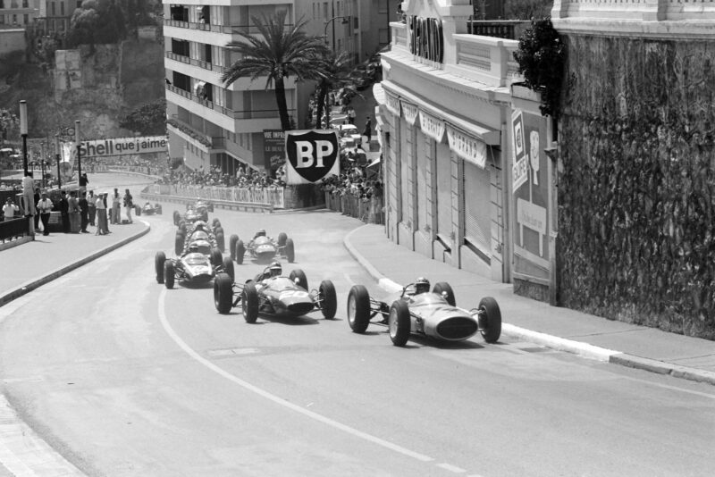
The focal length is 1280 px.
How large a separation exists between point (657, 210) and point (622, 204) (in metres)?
1.15

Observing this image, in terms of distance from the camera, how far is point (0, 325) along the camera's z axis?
2261 centimetres

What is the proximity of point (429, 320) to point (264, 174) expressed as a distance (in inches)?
2345

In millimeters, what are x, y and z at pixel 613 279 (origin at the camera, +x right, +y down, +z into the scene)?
(4069, 646, 20297)

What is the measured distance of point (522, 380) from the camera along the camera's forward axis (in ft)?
51.7

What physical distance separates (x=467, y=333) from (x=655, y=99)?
4.46 metres

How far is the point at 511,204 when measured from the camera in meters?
25.9

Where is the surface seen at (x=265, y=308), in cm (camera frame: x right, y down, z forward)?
(-157, 120, 2192)

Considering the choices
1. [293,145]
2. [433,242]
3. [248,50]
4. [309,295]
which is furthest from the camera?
[248,50]

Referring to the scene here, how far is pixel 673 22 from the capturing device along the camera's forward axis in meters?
17.9

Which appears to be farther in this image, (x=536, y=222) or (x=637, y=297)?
(x=536, y=222)

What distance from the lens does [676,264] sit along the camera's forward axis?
18281mm

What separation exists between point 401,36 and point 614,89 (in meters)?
19.7

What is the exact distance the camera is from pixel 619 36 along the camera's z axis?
1969 centimetres

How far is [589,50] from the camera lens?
20906 millimetres

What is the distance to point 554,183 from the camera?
74.2 feet

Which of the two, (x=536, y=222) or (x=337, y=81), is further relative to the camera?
(x=337, y=81)

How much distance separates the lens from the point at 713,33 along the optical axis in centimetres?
1698

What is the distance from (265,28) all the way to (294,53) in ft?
20.9

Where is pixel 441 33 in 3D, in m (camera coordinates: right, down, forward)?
(2.05, -5.04, 31.41)

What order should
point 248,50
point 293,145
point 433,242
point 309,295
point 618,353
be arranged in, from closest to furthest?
point 618,353
point 309,295
point 433,242
point 293,145
point 248,50

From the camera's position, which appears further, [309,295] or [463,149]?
[463,149]

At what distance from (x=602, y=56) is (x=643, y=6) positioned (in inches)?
62.7
